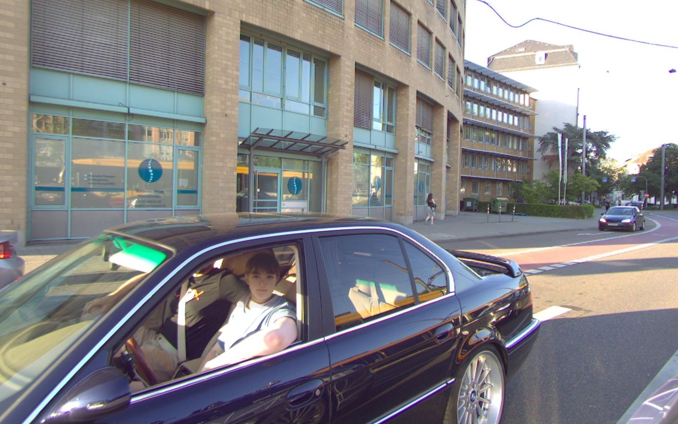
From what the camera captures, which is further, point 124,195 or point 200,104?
point 200,104

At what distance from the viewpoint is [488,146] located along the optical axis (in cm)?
5171

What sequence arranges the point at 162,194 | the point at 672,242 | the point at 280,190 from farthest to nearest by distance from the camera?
the point at 672,242 > the point at 280,190 > the point at 162,194

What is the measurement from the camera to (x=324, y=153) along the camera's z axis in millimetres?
16049

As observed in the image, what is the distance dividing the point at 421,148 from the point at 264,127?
12.0m

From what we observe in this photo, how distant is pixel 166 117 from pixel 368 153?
31.7 feet

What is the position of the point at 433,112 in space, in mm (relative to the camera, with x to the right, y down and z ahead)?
(5861, -5911, 25486)

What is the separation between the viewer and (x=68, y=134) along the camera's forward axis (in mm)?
10829

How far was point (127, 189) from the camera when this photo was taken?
38.9 feet

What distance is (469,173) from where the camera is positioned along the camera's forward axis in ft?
151

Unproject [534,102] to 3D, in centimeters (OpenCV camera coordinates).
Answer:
(2872, -1558, 6116)

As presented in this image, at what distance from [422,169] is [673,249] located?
14009 mm

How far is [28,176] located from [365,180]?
12.7m

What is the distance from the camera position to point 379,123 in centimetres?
2212

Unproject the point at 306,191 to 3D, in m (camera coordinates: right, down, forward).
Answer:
(-1.30, -0.80, 16.44)

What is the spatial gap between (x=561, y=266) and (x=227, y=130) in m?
9.91

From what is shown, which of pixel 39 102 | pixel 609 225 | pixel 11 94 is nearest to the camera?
pixel 11 94

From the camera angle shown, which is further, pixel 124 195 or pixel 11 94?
pixel 124 195

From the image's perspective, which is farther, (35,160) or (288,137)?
(288,137)

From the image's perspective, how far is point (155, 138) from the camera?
589 inches

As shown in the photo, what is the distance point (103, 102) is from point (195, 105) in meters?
2.63

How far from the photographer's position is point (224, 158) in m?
12.9

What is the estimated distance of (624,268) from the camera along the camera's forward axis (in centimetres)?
950
